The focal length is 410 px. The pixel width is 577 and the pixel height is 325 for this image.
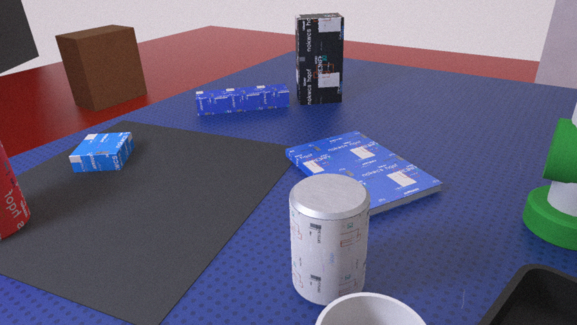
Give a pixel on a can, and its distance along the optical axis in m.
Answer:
(328, 236), 0.351 m

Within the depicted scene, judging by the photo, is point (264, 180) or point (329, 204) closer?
point (329, 204)

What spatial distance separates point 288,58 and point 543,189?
0.863 meters

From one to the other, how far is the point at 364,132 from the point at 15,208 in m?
0.543

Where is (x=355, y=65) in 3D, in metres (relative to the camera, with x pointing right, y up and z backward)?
(0.187, 0.269, -1.133)

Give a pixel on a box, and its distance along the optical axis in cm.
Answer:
[319, 57], 83.2 cm

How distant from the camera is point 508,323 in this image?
36.8 centimetres

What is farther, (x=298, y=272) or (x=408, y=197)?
(x=408, y=197)

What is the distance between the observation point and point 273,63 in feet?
3.875

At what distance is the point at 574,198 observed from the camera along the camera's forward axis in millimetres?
443

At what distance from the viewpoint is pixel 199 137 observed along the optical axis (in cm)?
74.8

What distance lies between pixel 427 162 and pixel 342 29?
33.2 centimetres

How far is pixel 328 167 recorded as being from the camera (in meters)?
0.605

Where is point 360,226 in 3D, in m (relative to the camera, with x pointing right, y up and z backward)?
(0.064, -0.056, -0.358)

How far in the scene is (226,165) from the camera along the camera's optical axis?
64.9 centimetres

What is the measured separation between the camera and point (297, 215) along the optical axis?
359mm

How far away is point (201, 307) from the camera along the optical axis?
400 millimetres

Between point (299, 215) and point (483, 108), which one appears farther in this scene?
point (483, 108)

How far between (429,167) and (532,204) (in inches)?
6.61

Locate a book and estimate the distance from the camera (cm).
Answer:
[368,168], 59.8 cm
